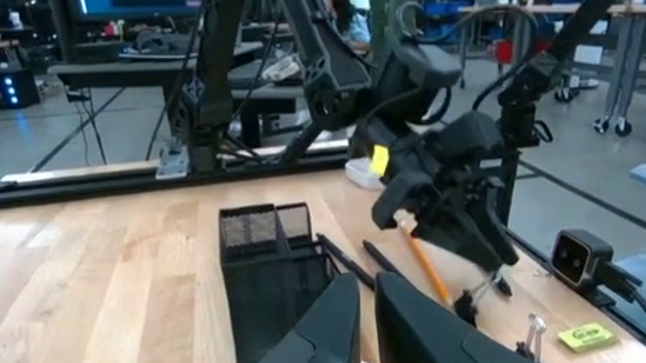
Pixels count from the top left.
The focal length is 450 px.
From the camera, the spot at pixel (x=42, y=131) is more distant than the spot at pixel (x=304, y=238) by 3.8 metres.
Relative to the camera, the spot at pixel (x=540, y=181) sits at a depth of 2.9 metres.
The spot at pixel (x=523, y=225) and the spot at pixel (x=540, y=181) are 0.7 metres apart.
In the depth comparison of the spot at pixel (x=331, y=213) and the spot at pixel (x=62, y=113), the closer one is the spot at pixel (x=331, y=213).
Looking at the spot at pixel (x=222, y=101) and the spot at pixel (x=523, y=225), the camera sits closer to the spot at pixel (x=222, y=101).
